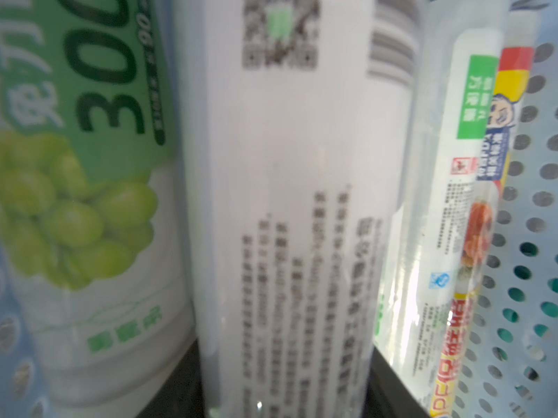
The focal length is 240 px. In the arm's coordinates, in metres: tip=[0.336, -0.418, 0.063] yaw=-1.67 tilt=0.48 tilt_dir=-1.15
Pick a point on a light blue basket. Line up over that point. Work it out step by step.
Light blue basket: pixel (549, 251)
Going straight down, the gripper lands at: (275, 338)
Gap right in the image ≈ 0.161 m
Gap up in the image ≈ 0.014 m
Image right, in the arm's axes = (cos(yaw), sin(yaw)) = (cos(-1.67), sin(-1.67)) = (-0.099, -0.995)
Image up, in the arm's axes = (-sin(yaw), cos(yaw)) = (0.995, -0.099)
Move = gap right × image right + gap up × image up = 0.161 × (-0.099, -0.995) + 0.014 × (0.995, -0.099) = (-0.002, -0.162) m
New position = tip + move = (0.336, -0.418) + (-0.002, -0.162) = (0.334, -0.580) m
Length of the move = √((-0.002)² + (-0.162)²) = 0.162 m
Lined up before moving (within 0.02 m)? 0.162 ≥ 0.02, so no
